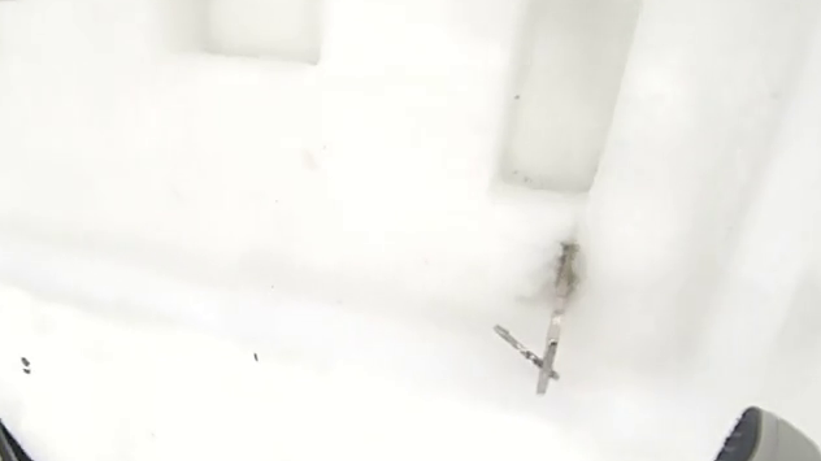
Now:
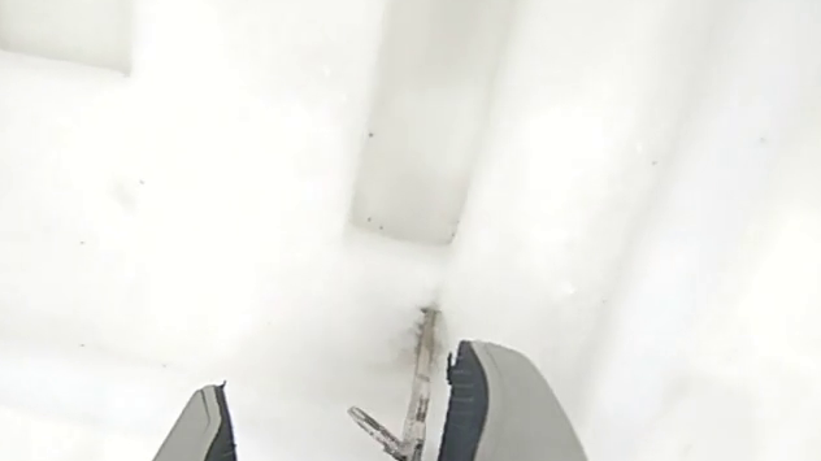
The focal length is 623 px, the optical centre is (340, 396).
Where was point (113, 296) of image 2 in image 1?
[301, 247]
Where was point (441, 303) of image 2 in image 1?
[579, 239]
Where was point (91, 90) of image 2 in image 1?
[287, 78]
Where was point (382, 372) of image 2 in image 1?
[525, 301]
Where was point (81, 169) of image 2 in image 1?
[278, 143]
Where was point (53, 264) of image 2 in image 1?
[255, 222]
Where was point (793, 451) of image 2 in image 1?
out of view
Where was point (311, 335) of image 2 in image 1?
[462, 274]
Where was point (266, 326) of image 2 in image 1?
[425, 267]
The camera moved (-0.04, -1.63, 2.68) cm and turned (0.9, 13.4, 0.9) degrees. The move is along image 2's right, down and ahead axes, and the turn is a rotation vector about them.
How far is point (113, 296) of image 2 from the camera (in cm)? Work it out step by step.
In image 1: (301, 247)
Lens distortion: small
With the camera's turn undone = (301, 247) rotated by (-0.9, -13.4, -0.9) degrees = (148, 253)
Shift in y = 253 − 296 = -43 px
Pixels from centre = 253 − 396 = -143 px
Depth = (focal length × move down − pixels from centre × move ahead) / shift = (623 × (-1.63) − (-143) × 2.68) / (-43) = (-1015.49 − (-383.24)) / (-43) = -632.25 / (-43) = 14.7 cm
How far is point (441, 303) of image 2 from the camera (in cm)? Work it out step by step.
In image 1: (579, 239)
Lens distortion: small
With the camera's turn undone = (579, 239) rotated by (-0.9, -13.4, -0.9) degrees = (420, 256)
Shift in y = 256 − 303 = -47 px
Pixels from centre = 256 − 396 = -140 px
Depth = (focal length × move down − pixels from centre × move ahead) / shift = (623 × (-1.63) − (-140) × 2.68) / (-47) = (-1015.49 − (-375.2)) / (-47) = -640.29 / (-47) = 13.6 cm
